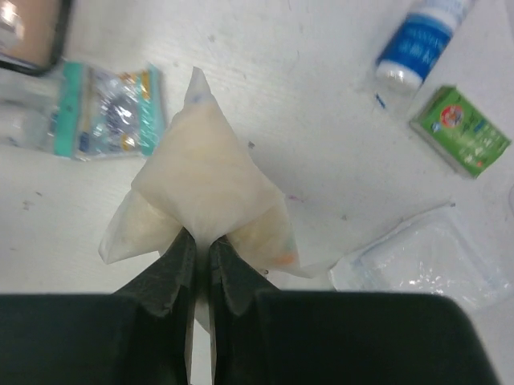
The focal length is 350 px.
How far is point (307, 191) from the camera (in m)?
0.277
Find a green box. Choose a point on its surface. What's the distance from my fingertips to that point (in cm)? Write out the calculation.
Where the fingertips would meet: at (201, 234), depth ≈ 14.9 cm
Green box: at (453, 126), depth ≈ 23.8 cm
Ahead = object depth - fingertip depth = 23.8 - 14.9 = 8.9 cm
Right of the fingertips ≈ 17.2 cm
Down from the fingertips ≈ -6.4 cm
Distance = sqrt(ahead^2 + right^2 + down^2) = sqrt(8.9^2 + 17.2^2 + (-6.4)^2) = 20.4 cm
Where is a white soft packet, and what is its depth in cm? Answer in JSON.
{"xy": [202, 190], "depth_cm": 12.7}
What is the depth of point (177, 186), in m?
0.131
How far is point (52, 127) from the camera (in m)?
0.281
